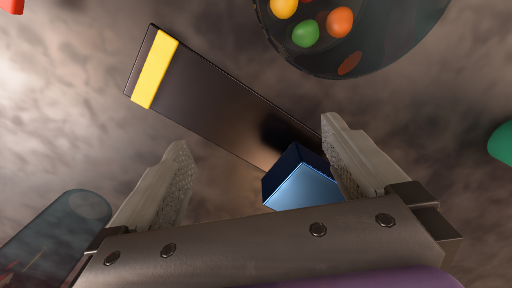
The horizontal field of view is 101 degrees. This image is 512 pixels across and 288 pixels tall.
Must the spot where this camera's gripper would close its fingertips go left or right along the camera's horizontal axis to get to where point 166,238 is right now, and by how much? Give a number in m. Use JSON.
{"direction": "left", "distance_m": 0.027}

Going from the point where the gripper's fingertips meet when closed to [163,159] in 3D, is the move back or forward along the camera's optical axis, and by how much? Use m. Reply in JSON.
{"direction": "back", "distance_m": 0.023}

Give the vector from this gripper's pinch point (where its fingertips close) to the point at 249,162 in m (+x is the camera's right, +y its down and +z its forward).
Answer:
(-0.007, 0.024, 0.116)

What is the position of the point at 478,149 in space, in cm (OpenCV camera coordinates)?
(28.3, 0.7, 27.1)

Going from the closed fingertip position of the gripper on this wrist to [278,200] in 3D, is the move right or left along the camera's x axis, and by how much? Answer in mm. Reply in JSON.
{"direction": "right", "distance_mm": 22}

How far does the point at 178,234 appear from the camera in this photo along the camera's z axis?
0.217 feet

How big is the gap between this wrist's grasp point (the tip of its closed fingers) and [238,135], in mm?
100

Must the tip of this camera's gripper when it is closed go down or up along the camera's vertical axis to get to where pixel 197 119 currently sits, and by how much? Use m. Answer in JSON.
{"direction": "up", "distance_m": 0.028}

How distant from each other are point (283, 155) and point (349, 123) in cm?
9.6

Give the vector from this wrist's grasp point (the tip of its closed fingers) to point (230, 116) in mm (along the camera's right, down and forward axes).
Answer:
(-28, -31, 86)

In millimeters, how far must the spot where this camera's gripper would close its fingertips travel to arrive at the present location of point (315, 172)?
66

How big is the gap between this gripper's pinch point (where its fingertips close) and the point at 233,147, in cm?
10.9

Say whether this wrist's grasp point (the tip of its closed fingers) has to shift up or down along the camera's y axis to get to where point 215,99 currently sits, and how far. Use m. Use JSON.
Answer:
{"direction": "up", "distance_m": 0.048}

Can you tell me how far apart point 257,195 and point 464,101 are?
27.0 cm

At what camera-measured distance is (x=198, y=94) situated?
0.745 feet

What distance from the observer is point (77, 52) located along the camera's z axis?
0.686 feet

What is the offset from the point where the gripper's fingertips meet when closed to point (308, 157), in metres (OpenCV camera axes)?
(0.049, 0.013, 0.043)

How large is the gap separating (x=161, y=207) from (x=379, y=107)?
242mm

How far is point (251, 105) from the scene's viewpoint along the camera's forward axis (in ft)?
0.767

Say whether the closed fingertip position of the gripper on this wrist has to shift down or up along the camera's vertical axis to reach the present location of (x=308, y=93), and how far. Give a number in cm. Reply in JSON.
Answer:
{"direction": "up", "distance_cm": 5.5}
